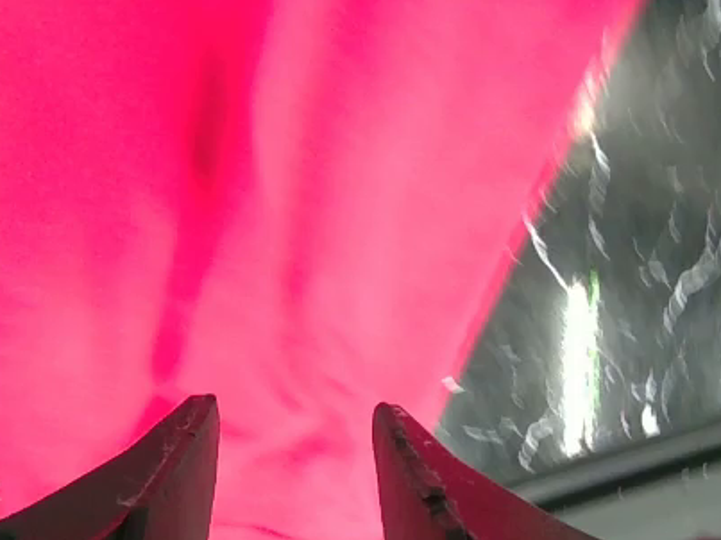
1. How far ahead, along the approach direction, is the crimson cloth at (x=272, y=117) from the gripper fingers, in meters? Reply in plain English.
To be level with the crimson cloth at (x=272, y=117), the gripper must still advance 0.096 m.
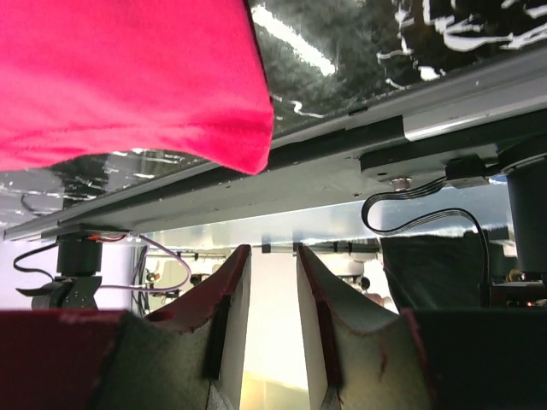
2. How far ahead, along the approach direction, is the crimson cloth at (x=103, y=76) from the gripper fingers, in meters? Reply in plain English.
To be level with the crimson cloth at (x=103, y=76), the gripper must still advance 0.021 m.
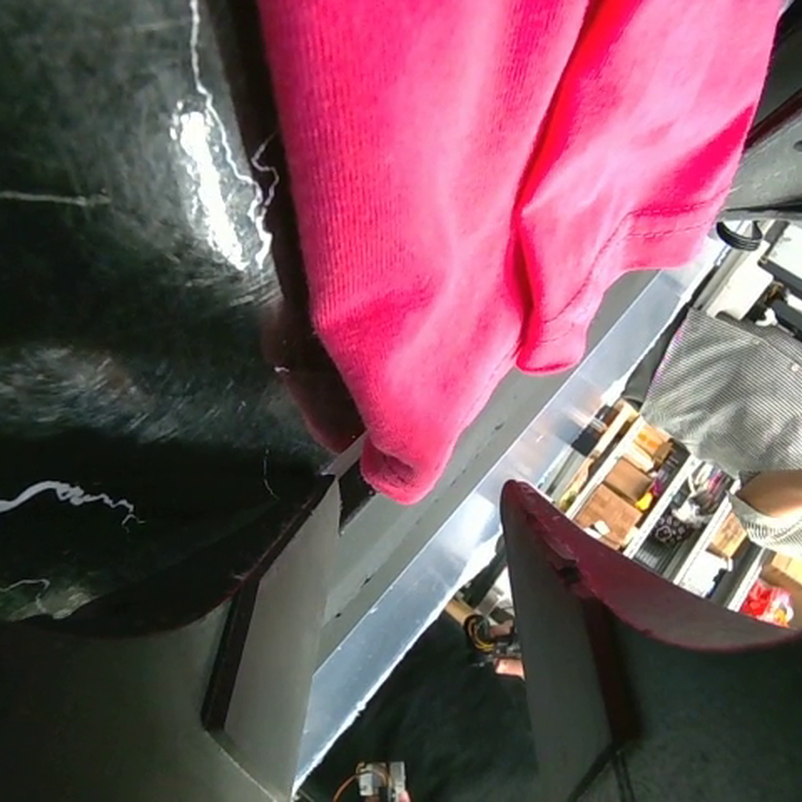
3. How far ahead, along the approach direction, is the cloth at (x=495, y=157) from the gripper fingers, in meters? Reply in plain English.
To be level with the cloth at (x=495, y=157), the gripper must still advance 0.016 m.
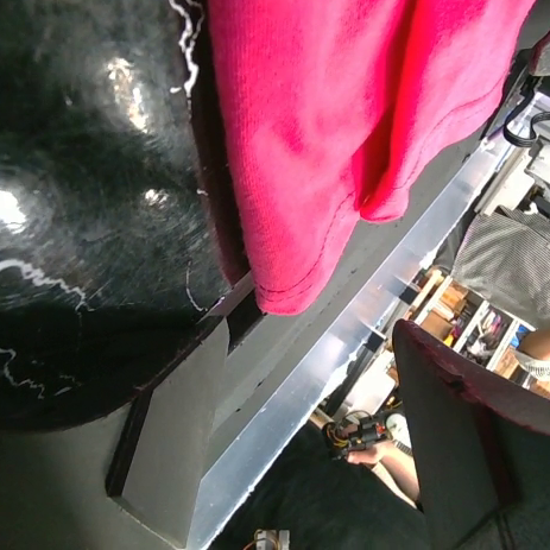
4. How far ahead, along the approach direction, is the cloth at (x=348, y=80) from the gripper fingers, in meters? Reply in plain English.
To be level with the cloth at (x=348, y=80), the gripper must still advance 0.023 m.
